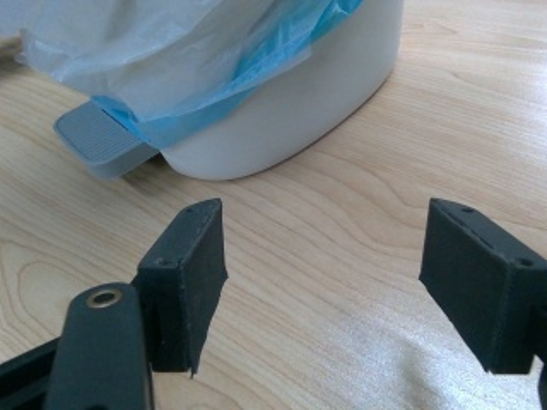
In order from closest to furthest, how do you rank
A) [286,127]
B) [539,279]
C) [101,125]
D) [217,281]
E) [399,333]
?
[539,279]
[217,281]
[399,333]
[286,127]
[101,125]

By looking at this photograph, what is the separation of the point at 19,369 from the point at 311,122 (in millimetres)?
159

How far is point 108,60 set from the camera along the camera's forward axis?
139mm

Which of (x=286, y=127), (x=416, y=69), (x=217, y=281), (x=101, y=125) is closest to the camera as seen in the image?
(x=217, y=281)

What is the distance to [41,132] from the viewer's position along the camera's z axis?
0.882 ft

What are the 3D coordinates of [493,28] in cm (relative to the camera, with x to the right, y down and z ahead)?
(15.2, -12.2, 24.8)

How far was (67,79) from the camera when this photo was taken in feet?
0.493

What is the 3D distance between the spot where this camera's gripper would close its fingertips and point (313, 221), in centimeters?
6.2

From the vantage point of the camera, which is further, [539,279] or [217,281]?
[217,281]

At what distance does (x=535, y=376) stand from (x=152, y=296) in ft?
0.388

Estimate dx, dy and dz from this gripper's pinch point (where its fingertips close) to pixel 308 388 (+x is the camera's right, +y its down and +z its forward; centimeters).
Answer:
(-0.2, 5.7, 1.6)

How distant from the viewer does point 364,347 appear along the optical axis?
0.132 metres

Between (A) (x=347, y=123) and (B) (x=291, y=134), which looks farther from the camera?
(A) (x=347, y=123)

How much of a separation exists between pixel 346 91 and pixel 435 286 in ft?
0.428

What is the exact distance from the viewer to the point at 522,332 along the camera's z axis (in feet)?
0.224

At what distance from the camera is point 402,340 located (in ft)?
0.430

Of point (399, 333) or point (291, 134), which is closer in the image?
point (399, 333)

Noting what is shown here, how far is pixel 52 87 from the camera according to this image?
31.2cm

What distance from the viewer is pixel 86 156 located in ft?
0.618

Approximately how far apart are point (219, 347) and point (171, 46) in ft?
0.365

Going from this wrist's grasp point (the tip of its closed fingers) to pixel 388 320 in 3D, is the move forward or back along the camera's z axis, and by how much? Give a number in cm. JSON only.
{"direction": "forward", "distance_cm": 2.5}

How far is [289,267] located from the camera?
16.0 cm

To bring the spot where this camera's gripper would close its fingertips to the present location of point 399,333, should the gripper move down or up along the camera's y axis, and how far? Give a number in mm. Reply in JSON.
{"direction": "down", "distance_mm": 41}

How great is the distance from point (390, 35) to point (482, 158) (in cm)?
8.8

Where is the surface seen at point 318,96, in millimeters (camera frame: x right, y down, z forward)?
(22, -54, 182)

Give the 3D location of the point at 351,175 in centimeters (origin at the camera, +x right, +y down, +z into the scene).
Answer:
(3.9, -1.5, 18.6)
